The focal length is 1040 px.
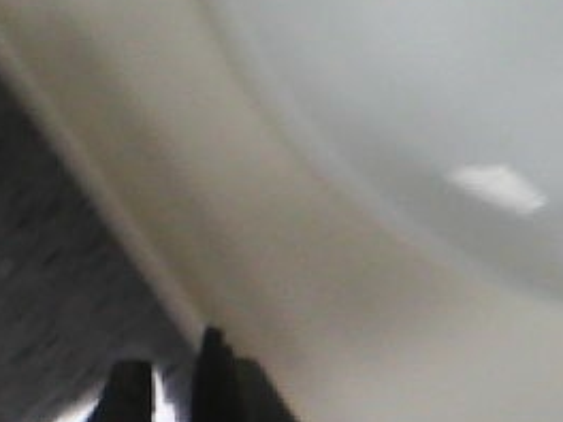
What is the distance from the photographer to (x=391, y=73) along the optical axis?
0.212 meters

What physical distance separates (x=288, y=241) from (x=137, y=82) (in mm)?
45

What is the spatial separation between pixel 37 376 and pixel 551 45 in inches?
4.88

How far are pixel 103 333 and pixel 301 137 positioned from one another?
0.189 feet

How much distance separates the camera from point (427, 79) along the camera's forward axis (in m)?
0.213

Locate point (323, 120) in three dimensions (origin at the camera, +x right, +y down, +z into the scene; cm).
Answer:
(0.8, -1.8, 20.9)

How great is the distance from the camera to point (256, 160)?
8.41 inches

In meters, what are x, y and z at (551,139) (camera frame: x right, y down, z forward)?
(0.054, -0.014, 0.215)

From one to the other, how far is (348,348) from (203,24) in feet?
0.239

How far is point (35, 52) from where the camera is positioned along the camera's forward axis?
205mm

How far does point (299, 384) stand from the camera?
218 millimetres

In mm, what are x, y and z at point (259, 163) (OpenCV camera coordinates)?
(-5, -10, 214)

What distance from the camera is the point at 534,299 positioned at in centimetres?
21.9

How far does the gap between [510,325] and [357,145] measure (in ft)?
0.159

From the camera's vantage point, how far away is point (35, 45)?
0.206m

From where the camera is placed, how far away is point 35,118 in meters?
0.210

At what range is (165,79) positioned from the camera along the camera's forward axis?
0.693 feet
